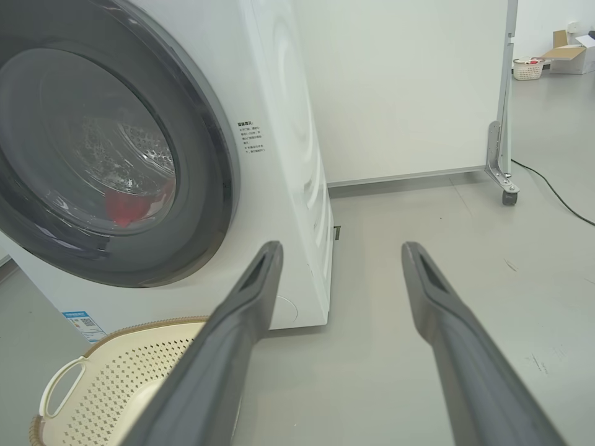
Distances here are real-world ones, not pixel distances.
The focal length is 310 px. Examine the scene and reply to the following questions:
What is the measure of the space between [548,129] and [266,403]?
156.7cm

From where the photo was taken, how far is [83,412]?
0.497 m

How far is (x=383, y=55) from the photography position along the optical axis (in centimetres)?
80.2

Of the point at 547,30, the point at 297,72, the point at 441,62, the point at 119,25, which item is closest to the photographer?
the point at 119,25

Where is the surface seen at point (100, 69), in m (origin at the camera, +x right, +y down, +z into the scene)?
(-0.247, -0.194, 0.399)

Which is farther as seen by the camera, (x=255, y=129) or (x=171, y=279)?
(x=171, y=279)

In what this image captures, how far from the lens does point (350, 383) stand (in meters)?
0.518

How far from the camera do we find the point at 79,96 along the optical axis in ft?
1.517

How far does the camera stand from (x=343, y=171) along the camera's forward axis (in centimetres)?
102.7

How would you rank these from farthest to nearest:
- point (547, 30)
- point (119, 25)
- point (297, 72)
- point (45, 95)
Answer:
point (547, 30) > point (297, 72) > point (45, 95) > point (119, 25)

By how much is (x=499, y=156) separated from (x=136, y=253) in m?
1.017

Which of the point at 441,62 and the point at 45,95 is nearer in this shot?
the point at 45,95

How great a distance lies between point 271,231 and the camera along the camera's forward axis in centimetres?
48.5

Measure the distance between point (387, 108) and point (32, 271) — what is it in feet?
3.009

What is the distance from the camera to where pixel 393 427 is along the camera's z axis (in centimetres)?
44.3

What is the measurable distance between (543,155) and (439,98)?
58.4 centimetres

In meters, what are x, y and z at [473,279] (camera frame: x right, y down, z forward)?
(0.395, 0.128, 0.651)

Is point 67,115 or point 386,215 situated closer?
point 67,115

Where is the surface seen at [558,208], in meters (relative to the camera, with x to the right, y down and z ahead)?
(0.745, -0.042, 0.790)

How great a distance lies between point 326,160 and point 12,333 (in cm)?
101.5

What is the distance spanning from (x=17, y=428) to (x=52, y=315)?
1.139ft

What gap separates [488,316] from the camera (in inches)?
22.21

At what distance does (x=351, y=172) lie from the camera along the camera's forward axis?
1.026 metres
